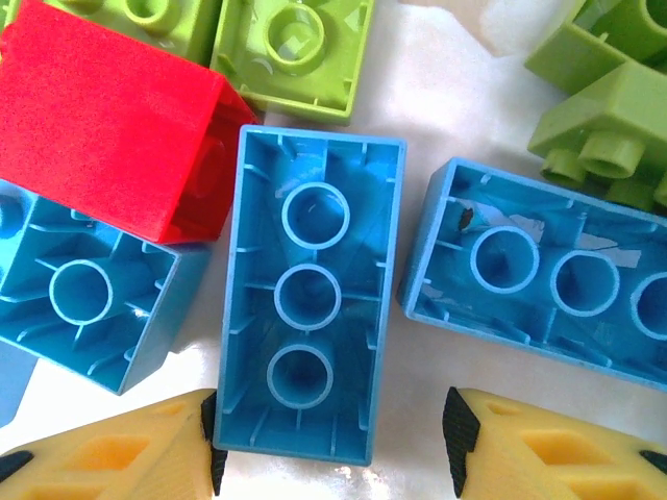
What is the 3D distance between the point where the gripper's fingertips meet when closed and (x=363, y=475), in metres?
0.03

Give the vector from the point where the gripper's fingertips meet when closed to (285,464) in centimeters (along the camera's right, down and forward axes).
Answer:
(-1.3, 1.9, 1.1)

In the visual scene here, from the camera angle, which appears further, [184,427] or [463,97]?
[463,97]

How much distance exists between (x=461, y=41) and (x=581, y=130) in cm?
3.8

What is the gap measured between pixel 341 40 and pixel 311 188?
0.04m

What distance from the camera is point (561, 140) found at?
86 millimetres

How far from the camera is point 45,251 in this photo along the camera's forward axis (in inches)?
3.54

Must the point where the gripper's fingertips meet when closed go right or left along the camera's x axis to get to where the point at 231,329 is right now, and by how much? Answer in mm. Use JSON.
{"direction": "left", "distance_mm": 20}

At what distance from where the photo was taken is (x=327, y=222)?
0.300ft

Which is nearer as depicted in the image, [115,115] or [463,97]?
[115,115]

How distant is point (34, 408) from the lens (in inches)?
4.22

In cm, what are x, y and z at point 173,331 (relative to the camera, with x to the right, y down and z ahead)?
(-4.0, 1.9, 10.1)

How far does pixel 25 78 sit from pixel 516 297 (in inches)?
4.13

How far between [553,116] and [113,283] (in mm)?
101

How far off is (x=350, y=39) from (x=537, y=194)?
0.05 metres

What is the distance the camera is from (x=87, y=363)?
0.09m

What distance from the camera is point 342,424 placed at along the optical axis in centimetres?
8.8

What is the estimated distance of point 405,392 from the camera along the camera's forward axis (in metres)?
0.10

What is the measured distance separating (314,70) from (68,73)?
0.05m

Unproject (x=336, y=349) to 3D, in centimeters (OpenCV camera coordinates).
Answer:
(0.1, 2.1, 9.1)

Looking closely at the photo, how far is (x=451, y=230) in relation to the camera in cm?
9.1

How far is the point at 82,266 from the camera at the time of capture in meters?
0.08

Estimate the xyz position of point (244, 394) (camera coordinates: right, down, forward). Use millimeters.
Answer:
(-19, 30, 88)

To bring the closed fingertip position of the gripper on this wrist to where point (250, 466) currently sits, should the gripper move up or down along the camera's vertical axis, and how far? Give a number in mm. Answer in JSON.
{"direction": "down", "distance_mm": 19}
